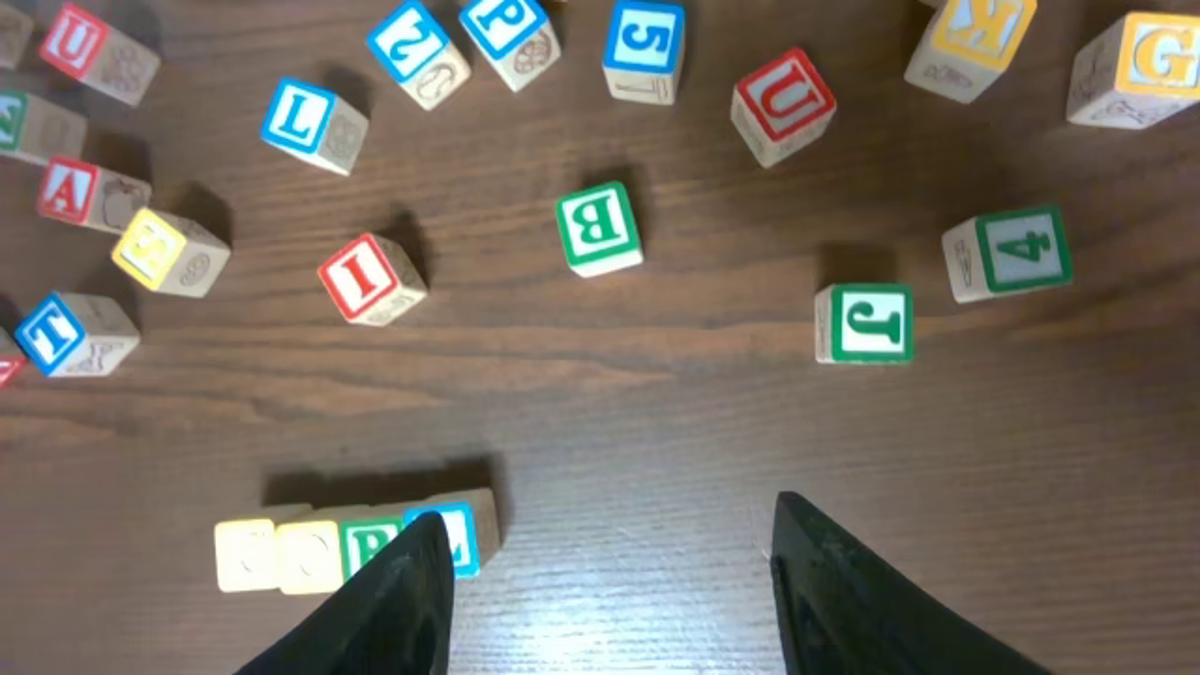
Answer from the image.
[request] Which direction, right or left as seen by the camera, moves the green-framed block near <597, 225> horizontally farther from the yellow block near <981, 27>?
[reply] left
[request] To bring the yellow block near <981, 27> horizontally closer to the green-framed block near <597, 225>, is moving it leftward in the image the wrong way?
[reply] no
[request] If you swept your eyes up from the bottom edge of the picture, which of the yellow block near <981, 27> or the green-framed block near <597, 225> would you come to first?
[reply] the green-framed block
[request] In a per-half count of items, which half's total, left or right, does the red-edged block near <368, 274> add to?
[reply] left
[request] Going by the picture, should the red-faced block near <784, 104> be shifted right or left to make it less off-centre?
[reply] left
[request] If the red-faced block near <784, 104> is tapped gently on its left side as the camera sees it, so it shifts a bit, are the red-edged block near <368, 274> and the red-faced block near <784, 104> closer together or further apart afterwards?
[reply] further apart
